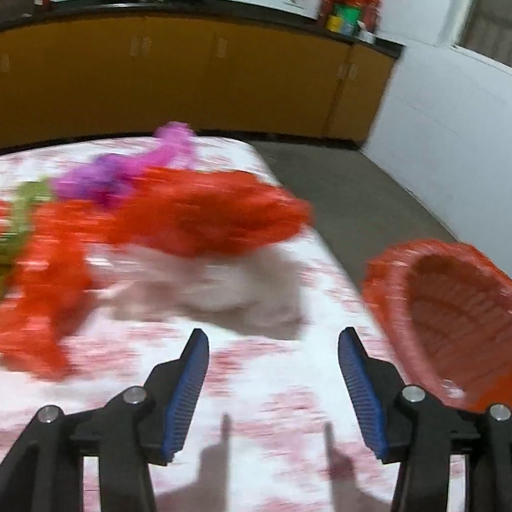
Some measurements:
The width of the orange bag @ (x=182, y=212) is 4.7 cm.
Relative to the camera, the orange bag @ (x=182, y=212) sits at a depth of 16.0 cm.
